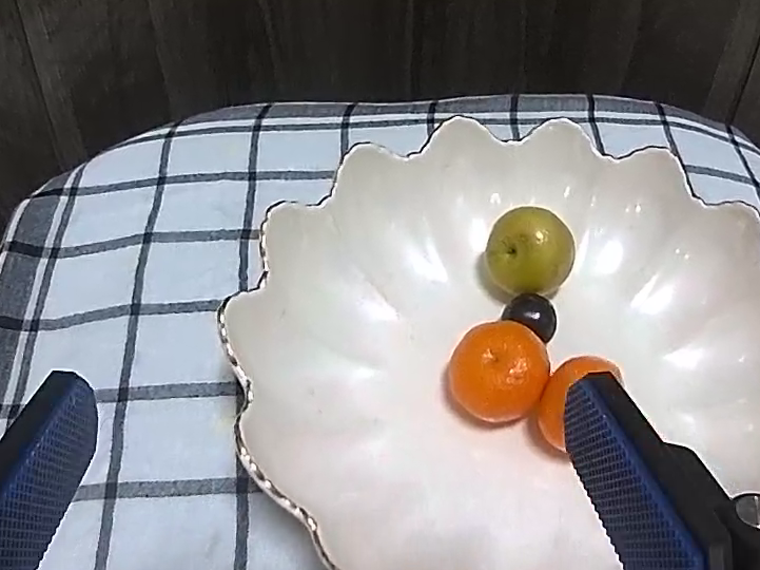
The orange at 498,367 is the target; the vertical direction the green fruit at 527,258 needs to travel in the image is down.
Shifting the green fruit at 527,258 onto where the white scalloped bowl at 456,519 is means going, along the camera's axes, 1.8 inches left, 4.3 inches down and 2.5 inches back.
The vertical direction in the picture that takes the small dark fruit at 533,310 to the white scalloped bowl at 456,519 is down.
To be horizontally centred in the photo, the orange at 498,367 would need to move left.
